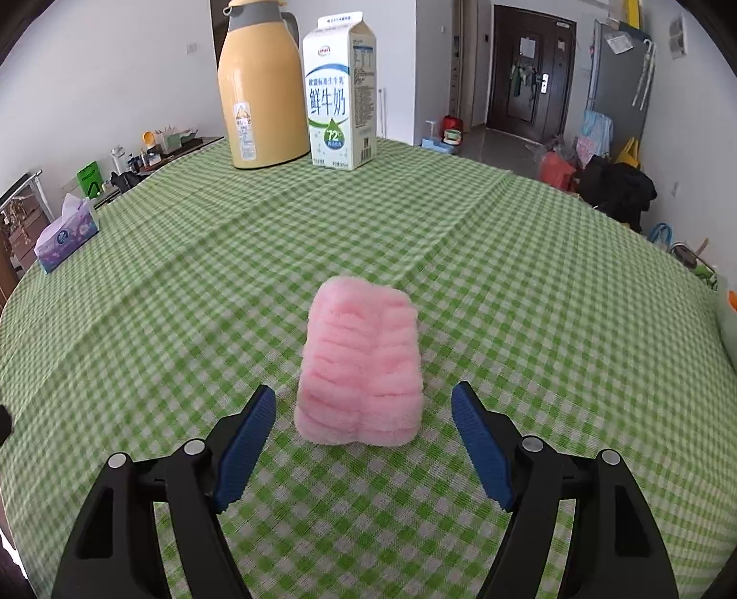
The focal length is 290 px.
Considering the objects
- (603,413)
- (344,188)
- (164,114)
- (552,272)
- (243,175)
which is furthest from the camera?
(164,114)

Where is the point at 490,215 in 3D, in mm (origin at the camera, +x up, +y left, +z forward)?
(92, -134, 294)

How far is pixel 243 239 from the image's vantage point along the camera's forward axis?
0.271m

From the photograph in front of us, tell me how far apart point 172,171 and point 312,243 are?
1.615 ft

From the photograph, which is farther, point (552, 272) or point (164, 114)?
point (164, 114)

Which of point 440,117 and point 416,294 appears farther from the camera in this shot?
point 440,117

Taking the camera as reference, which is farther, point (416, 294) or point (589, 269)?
point (589, 269)

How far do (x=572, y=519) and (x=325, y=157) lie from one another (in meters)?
0.462

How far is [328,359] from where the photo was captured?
0.411ft

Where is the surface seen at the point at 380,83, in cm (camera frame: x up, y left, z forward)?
(201.0, -11.3, 218.9)

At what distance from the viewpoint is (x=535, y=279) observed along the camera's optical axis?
22.3cm

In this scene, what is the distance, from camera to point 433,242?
0.254 metres

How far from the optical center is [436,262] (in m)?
0.237

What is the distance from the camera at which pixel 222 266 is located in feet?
0.795

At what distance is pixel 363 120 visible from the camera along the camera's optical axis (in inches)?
13.64

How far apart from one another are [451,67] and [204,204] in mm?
3379

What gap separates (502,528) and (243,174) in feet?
1.636

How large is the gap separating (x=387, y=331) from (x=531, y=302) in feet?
0.443

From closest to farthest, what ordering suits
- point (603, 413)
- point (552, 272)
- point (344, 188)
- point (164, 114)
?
point (603, 413) → point (552, 272) → point (344, 188) → point (164, 114)

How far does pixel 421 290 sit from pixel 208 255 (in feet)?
0.666

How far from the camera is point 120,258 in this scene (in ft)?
0.887

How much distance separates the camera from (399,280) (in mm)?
218

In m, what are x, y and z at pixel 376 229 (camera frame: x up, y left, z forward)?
(0.066, -0.007, 0.273)
